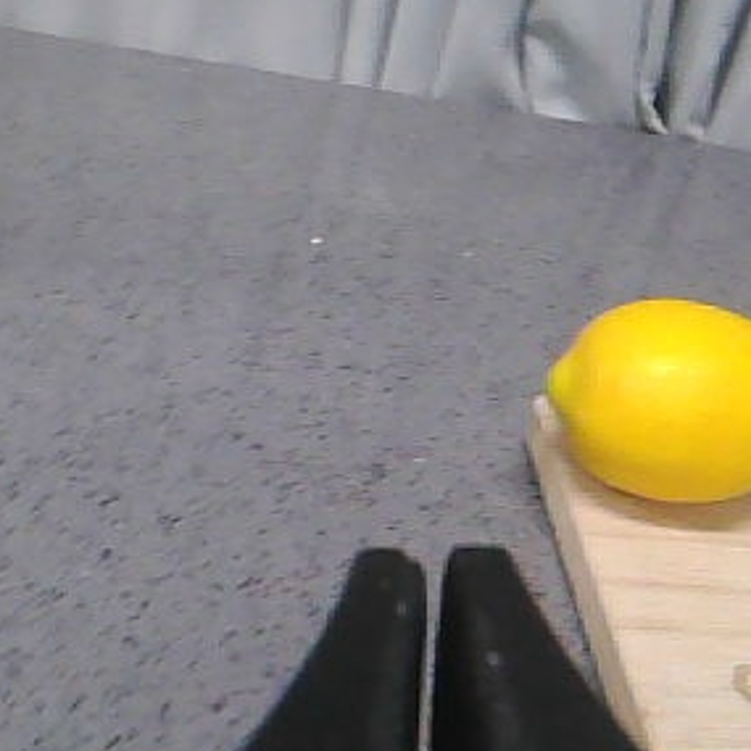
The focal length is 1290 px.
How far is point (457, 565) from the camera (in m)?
0.11
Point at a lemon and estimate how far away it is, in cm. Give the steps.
Position in the image: (683, 401)
Edges: (681, 301), (681, 501)
Apparent size = 501 - 301 = 200 px
True size ~ 6.4 cm
Depth = focal length * true size / apparent size = 1290 * 6.4 / 200 = 41.3 cm
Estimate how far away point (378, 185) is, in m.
0.65
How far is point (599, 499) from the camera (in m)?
0.43
